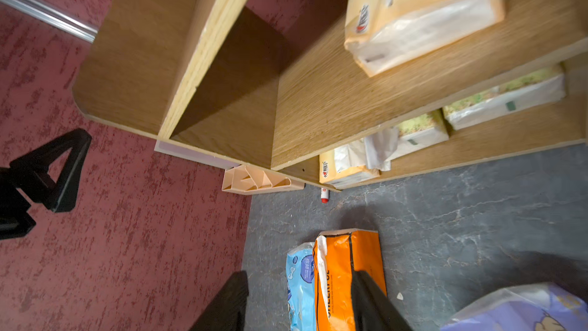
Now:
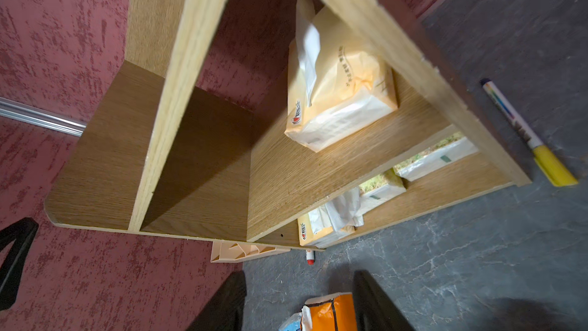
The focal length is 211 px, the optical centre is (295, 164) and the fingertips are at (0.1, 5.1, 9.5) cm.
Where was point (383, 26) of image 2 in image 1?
out of view
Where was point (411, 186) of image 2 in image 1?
[454, 135]
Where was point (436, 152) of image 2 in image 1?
[503, 96]
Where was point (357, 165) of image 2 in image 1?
[426, 90]
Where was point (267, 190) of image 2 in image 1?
[298, 119]
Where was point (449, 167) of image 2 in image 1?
[509, 117]
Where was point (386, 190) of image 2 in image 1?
[429, 135]
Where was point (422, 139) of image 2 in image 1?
[534, 58]
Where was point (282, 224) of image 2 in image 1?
[315, 154]
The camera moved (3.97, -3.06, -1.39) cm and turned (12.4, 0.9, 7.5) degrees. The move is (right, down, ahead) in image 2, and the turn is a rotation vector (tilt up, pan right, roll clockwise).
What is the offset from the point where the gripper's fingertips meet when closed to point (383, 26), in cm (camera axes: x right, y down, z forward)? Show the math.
In image 1: out of view, so can't triangulate
Estimated depth ≈ 8.2 cm
Right of the camera ≈ 3.4 cm
Down from the camera ≈ -5.0 cm
Offset = (right, down, depth) − fingertips = (3.4, -5.0, 8.2) − (0.1, 5.1, 9.5) = (3.3, -10.1, -1.3) cm
Would the fingertips close on that exact spot? no
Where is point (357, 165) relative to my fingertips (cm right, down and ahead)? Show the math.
In image 1: (426, 90)
Lens distortion: small
Corrected for the turn = (426, 90) rotated by (-12.4, -0.9, -7.5) degrees = (407, 124)
Parallax in x = 407 − 357 = 50 px
Pixels from centre = 407 − 295 = 112 px
Depth = (focal length × move right − pixels from centre × move ahead) ÷ parallax = (211 × 3.97 − 112 × (-1.39)) ÷ 50 = (837.67 − (-155.68)) ÷ 50 = 993.35 ÷ 50 = 19.9 cm
Right of the camera = (x − centre x) × depth ÷ focal length = (357 − 295) × 19.9 ÷ 211 = 5.8 cm
Down from the camera = (y − centre y) × depth ÷ focal length = (165 − 164) × 19.9 ÷ 211 = 0.1 cm
Offset = (right, down, depth) − fingertips = (5.8, 0.1, 19.9) − (0.1, 5.1, 9.5) = (5.7, -5.0, 10.4) cm
Would the fingertips close on that exact spot? no
